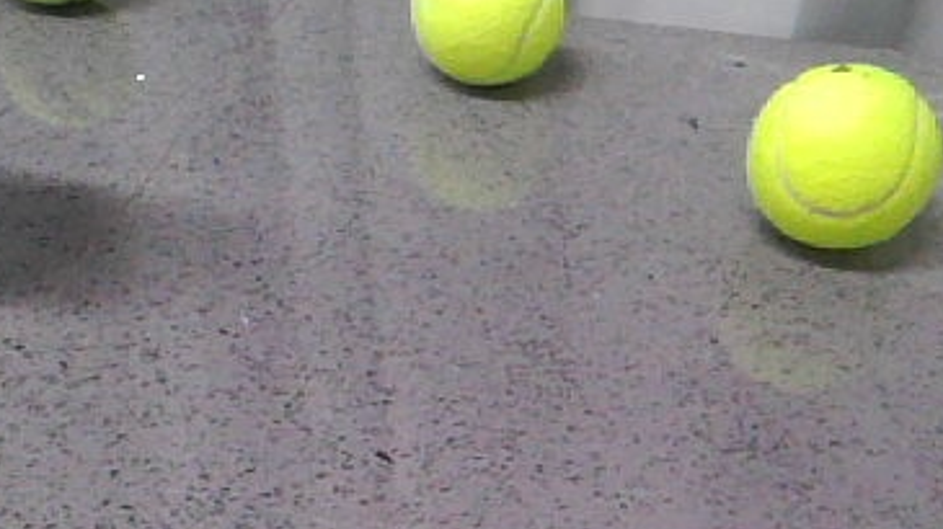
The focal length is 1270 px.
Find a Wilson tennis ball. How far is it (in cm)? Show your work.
Pixel: (848, 138)
Opposite edges: (846, 65), (846, 249)
Span in the image = 249 - 65 = 184 px
Actual span ≈ 6.5 cm
Distance = focal length * actual span / span in the image = 1270 * 6.5 / 184 = 44.9 cm
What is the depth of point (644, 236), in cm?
47.8
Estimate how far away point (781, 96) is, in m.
0.46
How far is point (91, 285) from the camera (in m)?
0.43
